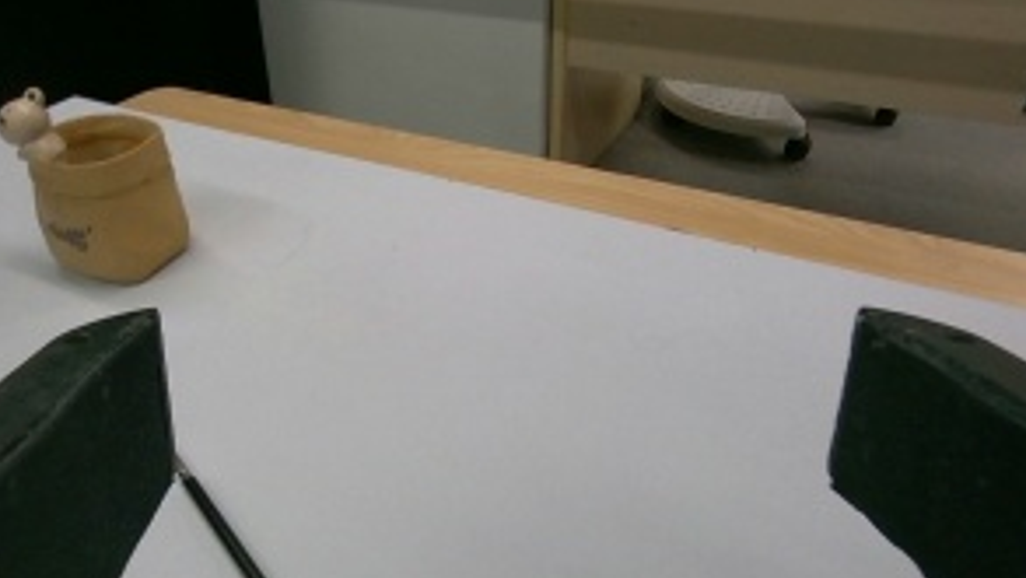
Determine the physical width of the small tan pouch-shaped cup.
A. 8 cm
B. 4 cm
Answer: A.
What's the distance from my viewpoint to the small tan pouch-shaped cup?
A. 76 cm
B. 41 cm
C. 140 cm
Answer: B.
